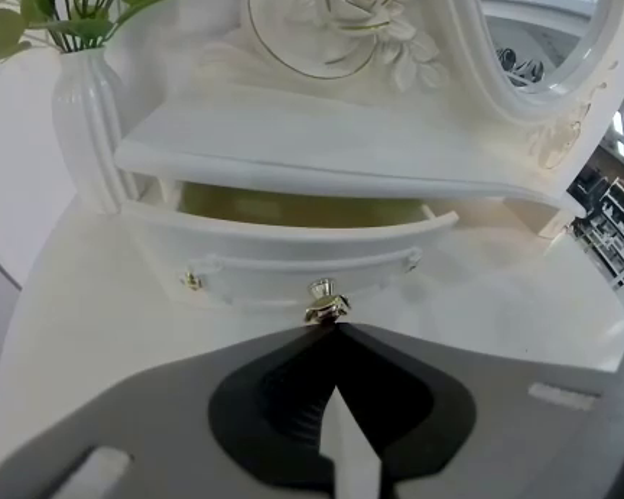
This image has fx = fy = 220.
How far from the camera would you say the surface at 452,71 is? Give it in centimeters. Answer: 15.6 cm
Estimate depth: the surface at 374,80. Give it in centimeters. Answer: 16.2 cm
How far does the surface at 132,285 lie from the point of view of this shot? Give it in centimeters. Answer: 13.4 cm
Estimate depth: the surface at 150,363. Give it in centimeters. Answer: 11.0 cm
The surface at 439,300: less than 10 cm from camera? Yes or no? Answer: no
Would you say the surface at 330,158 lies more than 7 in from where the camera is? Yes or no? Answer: no
